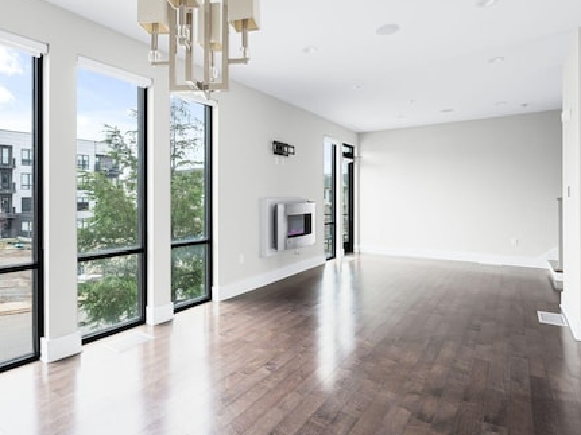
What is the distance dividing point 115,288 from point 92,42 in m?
2.23

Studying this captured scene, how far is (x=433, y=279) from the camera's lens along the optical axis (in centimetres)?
601

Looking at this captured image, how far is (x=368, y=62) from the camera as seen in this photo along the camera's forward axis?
4207mm

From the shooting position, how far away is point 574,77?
143 inches

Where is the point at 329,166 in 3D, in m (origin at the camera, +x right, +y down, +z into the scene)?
(0.78, -1.07, 7.84)

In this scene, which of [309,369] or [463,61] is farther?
[463,61]

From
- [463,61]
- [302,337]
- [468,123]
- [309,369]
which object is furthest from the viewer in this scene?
[468,123]

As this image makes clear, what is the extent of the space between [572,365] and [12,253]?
169 inches

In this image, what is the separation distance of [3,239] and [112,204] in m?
0.94

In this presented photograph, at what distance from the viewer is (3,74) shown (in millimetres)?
2623

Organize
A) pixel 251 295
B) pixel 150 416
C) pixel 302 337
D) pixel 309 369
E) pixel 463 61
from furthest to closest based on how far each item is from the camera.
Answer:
pixel 251 295 → pixel 463 61 → pixel 302 337 → pixel 309 369 → pixel 150 416

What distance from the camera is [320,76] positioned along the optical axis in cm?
465

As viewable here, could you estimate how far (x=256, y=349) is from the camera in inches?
127

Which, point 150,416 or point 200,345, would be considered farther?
point 200,345

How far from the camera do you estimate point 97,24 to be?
3093mm

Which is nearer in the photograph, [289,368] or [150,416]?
[150,416]

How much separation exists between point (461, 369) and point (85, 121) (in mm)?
3641

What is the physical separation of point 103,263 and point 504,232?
270 inches

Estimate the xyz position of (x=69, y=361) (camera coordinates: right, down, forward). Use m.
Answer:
(-1.73, 1.11, 2.93)

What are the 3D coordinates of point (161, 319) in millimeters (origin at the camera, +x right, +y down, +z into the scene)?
(-1317, 1024, 3829)

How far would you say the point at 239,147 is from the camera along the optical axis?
193 inches

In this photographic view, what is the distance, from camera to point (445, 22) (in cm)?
322

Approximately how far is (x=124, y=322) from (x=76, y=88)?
2192 mm
